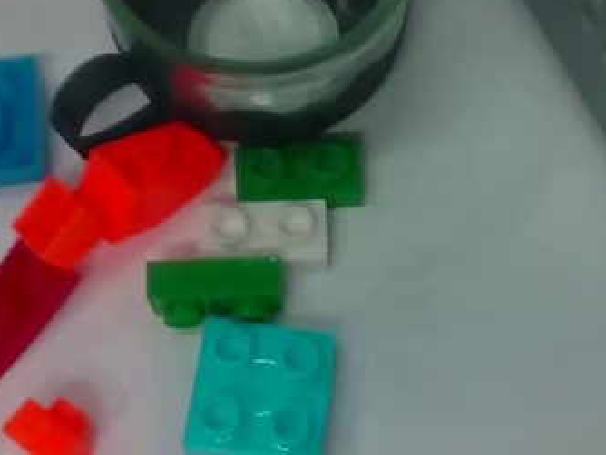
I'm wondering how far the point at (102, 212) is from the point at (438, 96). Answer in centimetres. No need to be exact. Just about 9 cm.
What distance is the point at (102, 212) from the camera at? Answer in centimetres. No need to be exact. Roughly 26 cm.
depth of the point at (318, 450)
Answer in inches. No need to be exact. 10 in.
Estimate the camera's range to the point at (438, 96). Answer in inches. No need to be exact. The depth is 12 in.
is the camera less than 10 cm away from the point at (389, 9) No.
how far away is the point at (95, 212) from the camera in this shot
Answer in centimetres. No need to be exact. Around 26 cm.
